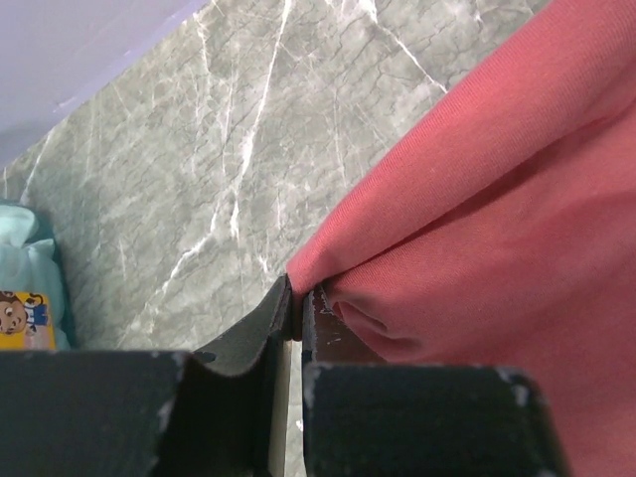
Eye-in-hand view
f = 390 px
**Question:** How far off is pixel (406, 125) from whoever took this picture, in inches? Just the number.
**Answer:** 7.7

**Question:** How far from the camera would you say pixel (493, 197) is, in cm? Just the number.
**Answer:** 15.3

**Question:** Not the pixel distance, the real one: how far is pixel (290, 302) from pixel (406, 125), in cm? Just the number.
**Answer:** 12.3

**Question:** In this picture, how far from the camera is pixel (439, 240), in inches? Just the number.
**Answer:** 6.1

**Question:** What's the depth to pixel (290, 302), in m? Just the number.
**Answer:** 0.117

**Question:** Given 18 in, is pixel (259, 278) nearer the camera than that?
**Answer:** Yes

